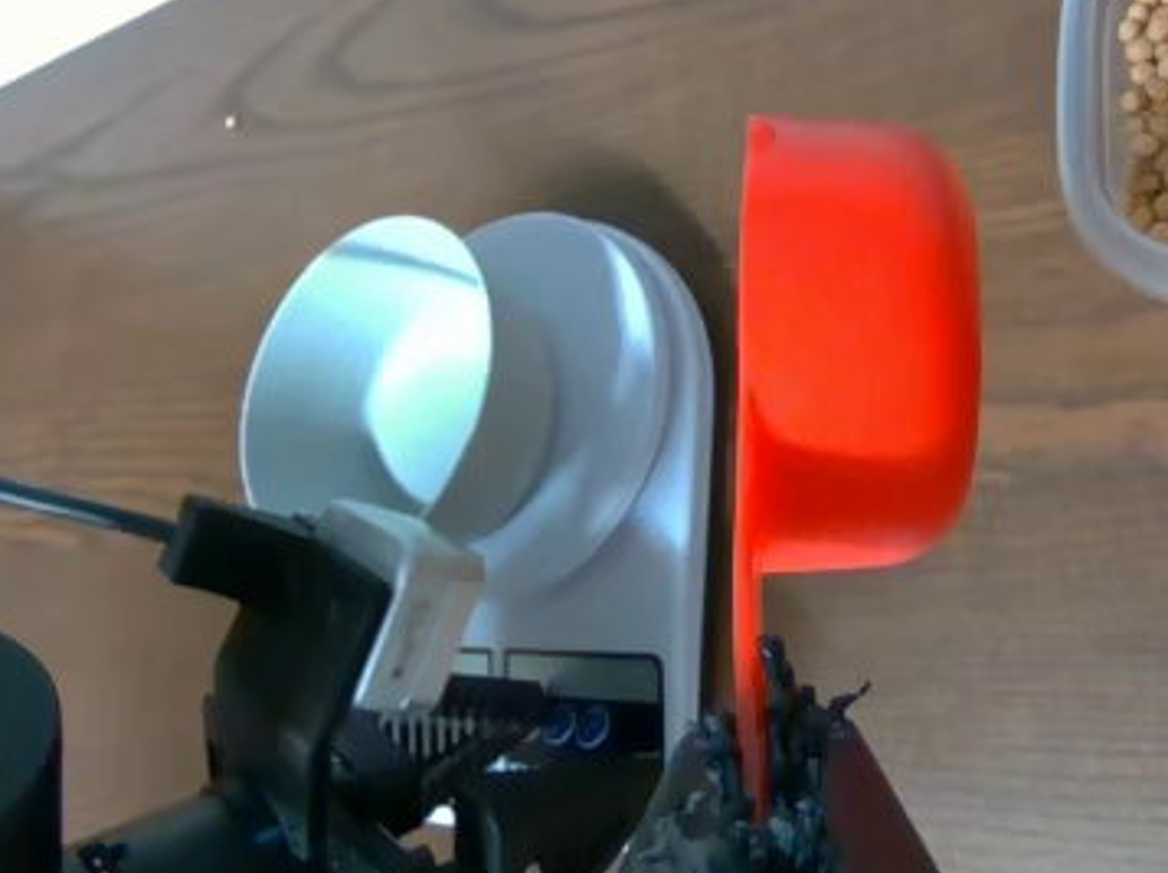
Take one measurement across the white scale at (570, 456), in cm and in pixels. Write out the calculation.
Actual span ≈ 16.3 cm
Edge pixels: (244, 462), (708, 483)
Span in the image = √((708 − 244)² + (483 − 462)²) = 464 px
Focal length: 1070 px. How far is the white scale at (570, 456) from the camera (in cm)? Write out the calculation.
Distance from the camera = focal length × actual span / span in the image = 1070 × 16.3 / 464 = 37.6 cm
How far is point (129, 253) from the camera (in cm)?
61.6
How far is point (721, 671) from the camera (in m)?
0.34
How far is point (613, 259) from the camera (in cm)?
35.6
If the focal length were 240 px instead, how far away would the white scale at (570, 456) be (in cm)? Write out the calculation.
Distance from the camera = focal length × actual span / span in the image = 240 × 16.3 / 464 = 8.4 cm
